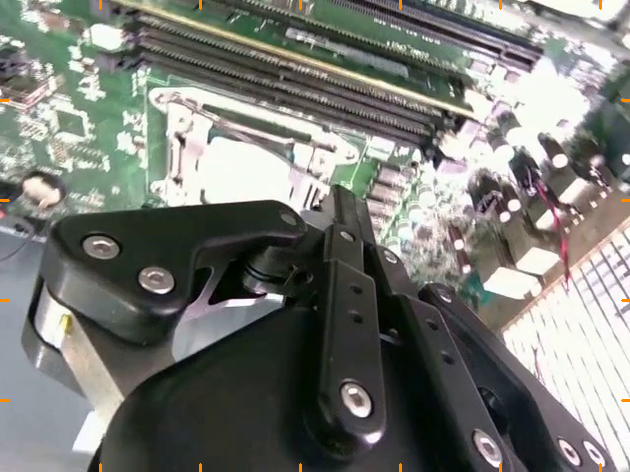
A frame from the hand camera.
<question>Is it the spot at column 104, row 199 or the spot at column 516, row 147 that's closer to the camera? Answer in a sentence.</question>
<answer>Measured from the camera, the closer of the spot at column 104, row 199 and the spot at column 516, row 147 is the spot at column 516, row 147.</answer>
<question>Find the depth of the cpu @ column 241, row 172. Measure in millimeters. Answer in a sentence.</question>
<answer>The cpu @ column 241, row 172 appears at a camera distance of 198 mm.</answer>
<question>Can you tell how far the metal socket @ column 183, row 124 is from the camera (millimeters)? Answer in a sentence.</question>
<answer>The distance between the camera and the metal socket @ column 183, row 124 comes out to 184 mm.</answer>
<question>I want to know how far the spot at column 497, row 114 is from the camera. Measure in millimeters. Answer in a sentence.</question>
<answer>Measured from the camera, the spot at column 497, row 114 is 173 mm away.</answer>
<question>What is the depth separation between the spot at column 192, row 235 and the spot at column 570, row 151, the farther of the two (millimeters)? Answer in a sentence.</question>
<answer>The spot at column 570, row 151 is farther from the camera than the spot at column 192, row 235 by 94 mm.</answer>
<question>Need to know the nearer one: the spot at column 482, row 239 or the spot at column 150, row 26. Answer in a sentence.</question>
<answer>Between the spot at column 482, row 239 and the spot at column 150, row 26, the one closer to the camera is the spot at column 150, row 26.</answer>
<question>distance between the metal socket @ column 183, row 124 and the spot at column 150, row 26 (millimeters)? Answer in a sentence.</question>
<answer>The Euclidean distance from the metal socket @ column 183, row 124 to the spot at column 150, row 26 measures 43 mm.</answer>
